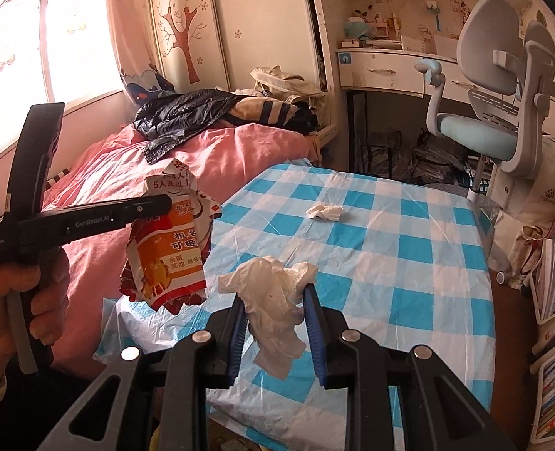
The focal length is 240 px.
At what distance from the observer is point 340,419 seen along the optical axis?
0.149 metres

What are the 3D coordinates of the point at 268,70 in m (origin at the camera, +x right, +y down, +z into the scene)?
(-0.039, -0.711, 0.917)

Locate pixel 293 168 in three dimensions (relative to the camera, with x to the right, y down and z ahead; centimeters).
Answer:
(3.9, -14.0, 57.5)

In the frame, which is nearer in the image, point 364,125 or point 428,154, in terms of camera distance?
point 428,154

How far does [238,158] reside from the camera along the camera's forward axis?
2.031ft

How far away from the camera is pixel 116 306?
0.939 feet

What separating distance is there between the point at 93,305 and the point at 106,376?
35.8 centimetres

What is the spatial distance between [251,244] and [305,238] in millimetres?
85

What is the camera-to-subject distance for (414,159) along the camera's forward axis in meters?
1.199

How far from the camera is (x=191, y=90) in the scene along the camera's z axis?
1.373 meters

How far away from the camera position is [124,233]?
0.379 metres

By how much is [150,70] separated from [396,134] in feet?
5.516

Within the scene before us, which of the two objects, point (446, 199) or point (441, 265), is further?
point (446, 199)

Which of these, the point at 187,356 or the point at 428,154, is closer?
the point at 187,356

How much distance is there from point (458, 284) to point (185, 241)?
1.082ft

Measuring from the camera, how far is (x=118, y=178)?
564 millimetres

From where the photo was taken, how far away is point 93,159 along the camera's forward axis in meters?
0.927

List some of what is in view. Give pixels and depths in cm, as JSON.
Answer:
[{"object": "wadded white tissue", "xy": [272, 295], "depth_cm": 11.1}]
